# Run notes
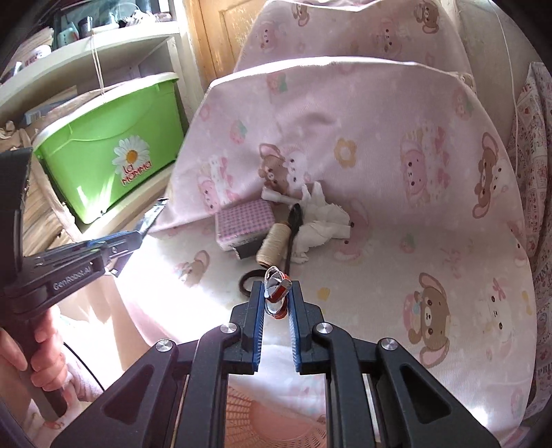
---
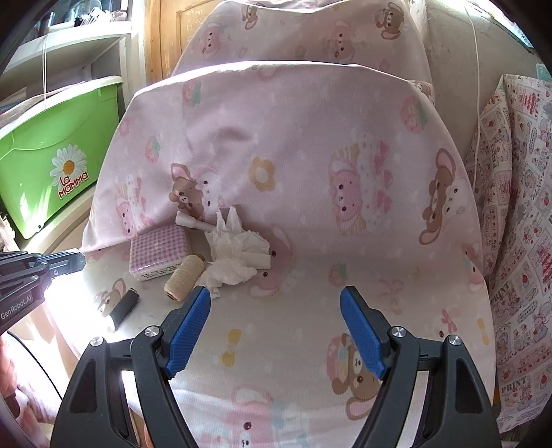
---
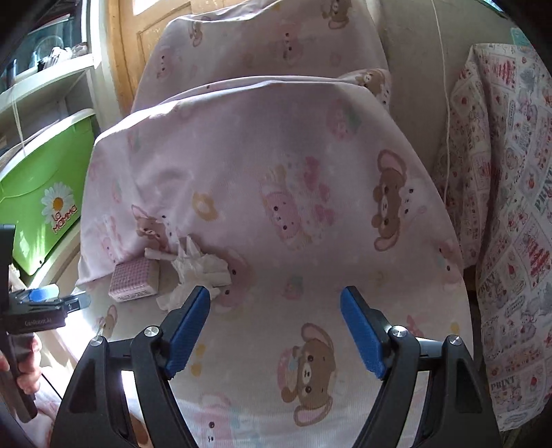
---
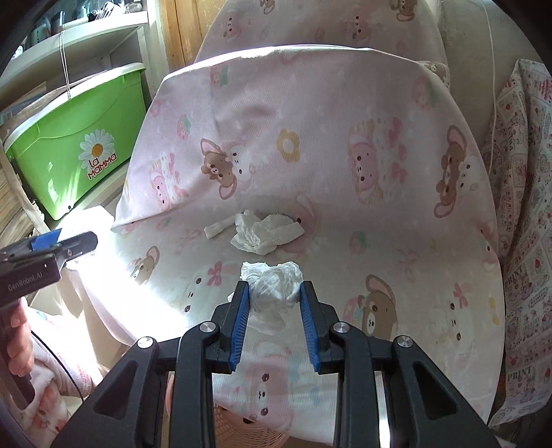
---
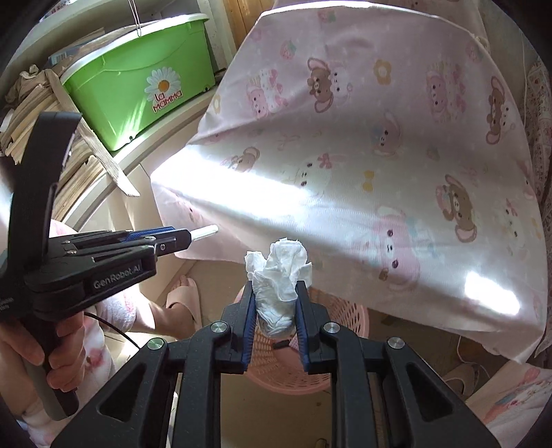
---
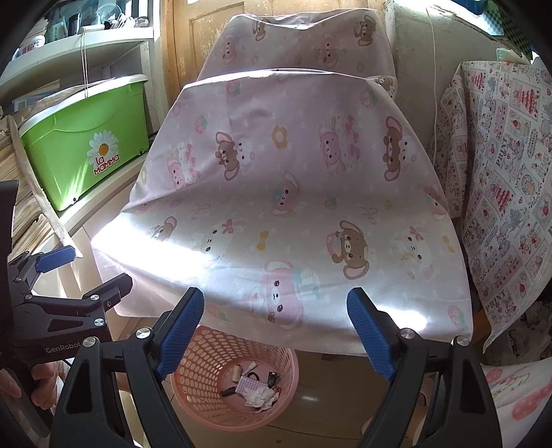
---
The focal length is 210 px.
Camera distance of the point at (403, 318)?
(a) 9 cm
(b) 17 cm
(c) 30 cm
(b) 17 cm
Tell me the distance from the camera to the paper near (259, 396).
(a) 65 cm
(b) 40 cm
(b) 40 cm
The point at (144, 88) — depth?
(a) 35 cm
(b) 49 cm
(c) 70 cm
(b) 49 cm
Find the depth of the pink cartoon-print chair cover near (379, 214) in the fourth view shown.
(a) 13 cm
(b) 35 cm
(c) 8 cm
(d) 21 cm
(d) 21 cm
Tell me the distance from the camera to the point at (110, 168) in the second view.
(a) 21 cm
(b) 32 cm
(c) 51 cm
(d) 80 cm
(a) 21 cm
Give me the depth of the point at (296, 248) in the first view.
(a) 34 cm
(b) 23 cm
(b) 23 cm
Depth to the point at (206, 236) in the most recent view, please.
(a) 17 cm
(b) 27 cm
(b) 27 cm
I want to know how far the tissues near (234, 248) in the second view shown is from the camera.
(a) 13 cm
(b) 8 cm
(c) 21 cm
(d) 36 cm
(c) 21 cm
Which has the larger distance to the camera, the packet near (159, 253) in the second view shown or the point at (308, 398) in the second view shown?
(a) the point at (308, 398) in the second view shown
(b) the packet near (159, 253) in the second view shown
(b) the packet near (159, 253) in the second view shown
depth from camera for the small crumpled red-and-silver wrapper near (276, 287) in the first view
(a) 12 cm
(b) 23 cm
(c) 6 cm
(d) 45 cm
(a) 12 cm
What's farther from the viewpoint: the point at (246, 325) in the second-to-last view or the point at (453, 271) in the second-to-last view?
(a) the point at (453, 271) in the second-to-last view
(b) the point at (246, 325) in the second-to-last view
(a) the point at (453, 271) in the second-to-last view
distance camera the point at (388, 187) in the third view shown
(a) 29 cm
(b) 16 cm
(b) 16 cm
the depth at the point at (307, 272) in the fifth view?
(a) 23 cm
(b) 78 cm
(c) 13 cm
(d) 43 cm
(c) 13 cm
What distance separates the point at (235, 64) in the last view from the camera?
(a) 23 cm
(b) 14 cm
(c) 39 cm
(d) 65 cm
(c) 39 cm
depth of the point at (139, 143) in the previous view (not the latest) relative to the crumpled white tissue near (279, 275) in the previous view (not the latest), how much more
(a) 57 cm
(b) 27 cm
(b) 27 cm
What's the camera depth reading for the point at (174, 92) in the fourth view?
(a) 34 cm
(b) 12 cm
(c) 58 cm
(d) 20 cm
(d) 20 cm
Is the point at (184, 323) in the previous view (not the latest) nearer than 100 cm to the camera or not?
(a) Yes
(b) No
(a) Yes
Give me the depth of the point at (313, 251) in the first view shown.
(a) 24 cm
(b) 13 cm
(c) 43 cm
(a) 24 cm
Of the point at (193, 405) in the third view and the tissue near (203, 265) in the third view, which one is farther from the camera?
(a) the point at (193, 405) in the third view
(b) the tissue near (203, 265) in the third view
(b) the tissue near (203, 265) in the third view
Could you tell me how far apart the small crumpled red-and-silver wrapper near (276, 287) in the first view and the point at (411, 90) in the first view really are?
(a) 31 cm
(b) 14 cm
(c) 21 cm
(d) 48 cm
(c) 21 cm
